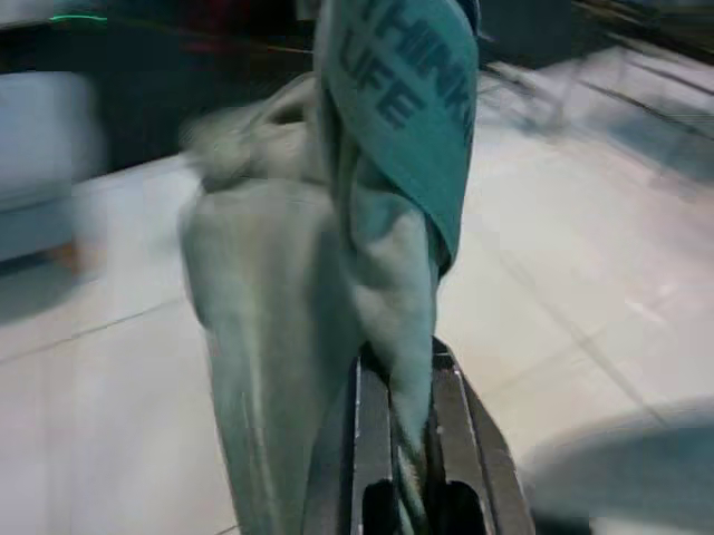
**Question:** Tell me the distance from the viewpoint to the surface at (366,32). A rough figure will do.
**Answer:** 9 cm

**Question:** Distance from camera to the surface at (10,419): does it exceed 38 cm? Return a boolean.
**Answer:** true

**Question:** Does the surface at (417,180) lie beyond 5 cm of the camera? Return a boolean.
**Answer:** true

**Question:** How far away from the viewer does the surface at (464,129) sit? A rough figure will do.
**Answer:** 10 cm

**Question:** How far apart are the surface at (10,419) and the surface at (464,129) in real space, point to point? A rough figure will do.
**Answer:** 112 cm

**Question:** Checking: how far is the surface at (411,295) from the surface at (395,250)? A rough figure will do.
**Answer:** 1 cm

